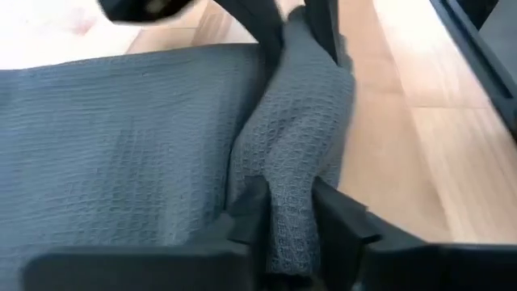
sideways and up-down gripper shift to the towel at pixel (121, 153)	3.1 in to the left, then 0.3 in up
forward TCP travel left to the towel at pixel (121, 153)	1.0 in
